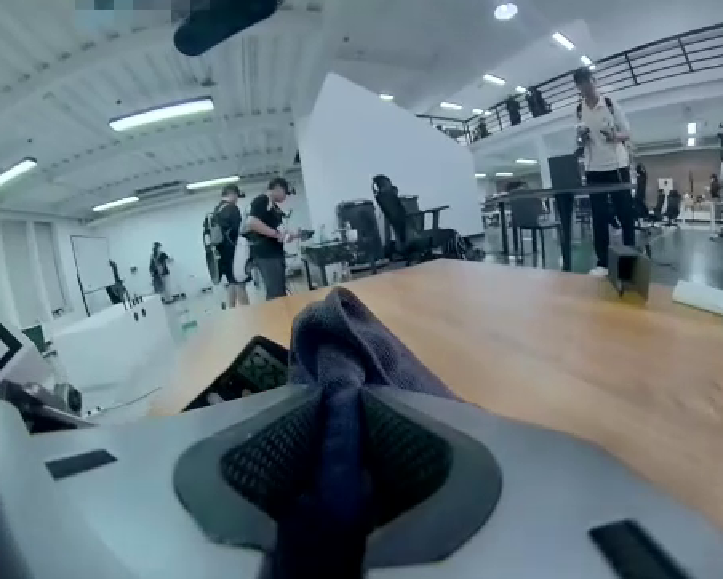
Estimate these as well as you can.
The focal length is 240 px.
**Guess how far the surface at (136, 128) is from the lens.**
The depth of the surface at (136, 128) is 7 ft.

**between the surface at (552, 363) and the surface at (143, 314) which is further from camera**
From the camera's viewpoint, the farther of the surface at (552, 363) and the surface at (143, 314) is the surface at (143, 314).

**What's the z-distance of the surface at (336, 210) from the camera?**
The distance from the camera to the surface at (336, 210) is 11 ft.

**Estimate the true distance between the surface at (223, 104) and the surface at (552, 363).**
A straight line from the surface at (223, 104) to the surface at (552, 363) would be 12 ft long.

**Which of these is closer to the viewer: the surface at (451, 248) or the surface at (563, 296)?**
In the depth comparison of the surface at (451, 248) and the surface at (563, 296), the closer one is the surface at (563, 296).

